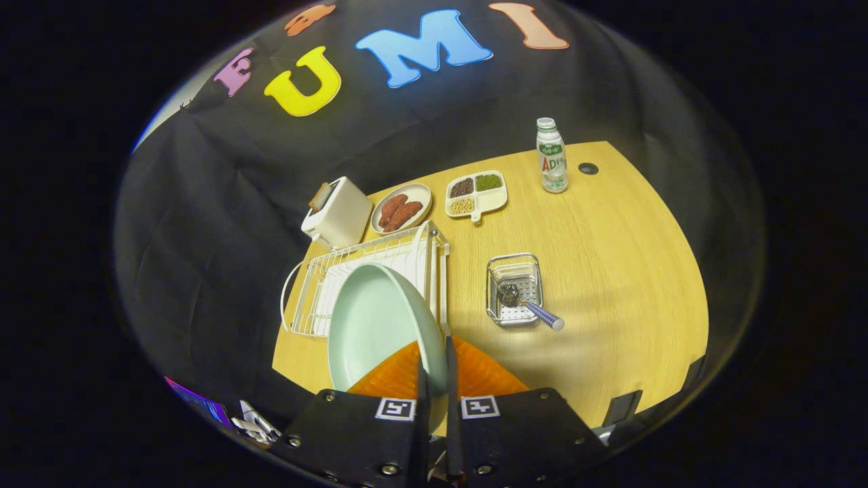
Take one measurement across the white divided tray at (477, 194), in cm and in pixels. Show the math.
True size: about 16.1 cm
Opposite edges: (445, 206), (507, 189)
Size in pixels = sqrt((507 - 445)^2 + (206 - 189)^2) = 64 px
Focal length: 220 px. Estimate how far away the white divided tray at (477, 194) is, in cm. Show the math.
Depth = focal length * true size / size in pixels = 220 * 16.1 / 64 = 55.3 cm
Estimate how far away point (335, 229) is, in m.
0.553
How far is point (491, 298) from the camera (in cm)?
34.6
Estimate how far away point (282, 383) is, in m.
0.640
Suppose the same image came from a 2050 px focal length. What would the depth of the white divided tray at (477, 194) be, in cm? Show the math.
Depth = focal length * true size / size in pixels = 2050 * 16.1 / 64 = 515.7 cm
